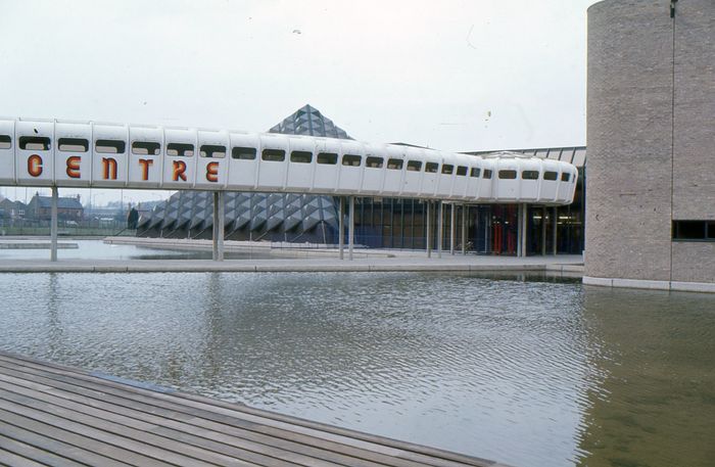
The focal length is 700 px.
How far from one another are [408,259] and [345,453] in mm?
32865

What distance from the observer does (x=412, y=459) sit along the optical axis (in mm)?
5410

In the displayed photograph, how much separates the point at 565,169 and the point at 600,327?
93.0ft

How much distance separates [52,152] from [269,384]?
24147 millimetres

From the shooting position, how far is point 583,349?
40.1 ft

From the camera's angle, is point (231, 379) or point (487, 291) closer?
point (231, 379)

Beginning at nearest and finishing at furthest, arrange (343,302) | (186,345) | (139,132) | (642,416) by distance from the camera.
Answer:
(642,416), (186,345), (343,302), (139,132)

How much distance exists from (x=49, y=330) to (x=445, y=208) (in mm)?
40397

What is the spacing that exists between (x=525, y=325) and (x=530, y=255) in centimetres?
3000

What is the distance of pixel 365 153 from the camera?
34.9 m

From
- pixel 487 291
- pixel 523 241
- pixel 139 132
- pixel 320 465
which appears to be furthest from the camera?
pixel 523 241

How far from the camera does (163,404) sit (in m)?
6.90

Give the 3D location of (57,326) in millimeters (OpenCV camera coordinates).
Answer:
(-5843, 1812, 13625)

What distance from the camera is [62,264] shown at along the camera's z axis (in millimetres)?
28688

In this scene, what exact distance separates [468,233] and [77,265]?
27306 mm

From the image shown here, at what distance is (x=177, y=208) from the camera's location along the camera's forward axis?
67.7 meters

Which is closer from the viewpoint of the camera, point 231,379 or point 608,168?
point 231,379

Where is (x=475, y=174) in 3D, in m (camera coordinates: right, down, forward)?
(6.76, -3.39, 40.03)

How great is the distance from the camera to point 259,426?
6191 mm

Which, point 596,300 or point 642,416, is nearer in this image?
point 642,416

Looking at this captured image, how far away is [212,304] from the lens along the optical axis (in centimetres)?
1775

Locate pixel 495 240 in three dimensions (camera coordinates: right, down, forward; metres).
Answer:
(9.02, 0.47, 45.56)

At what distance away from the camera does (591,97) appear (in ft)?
85.9
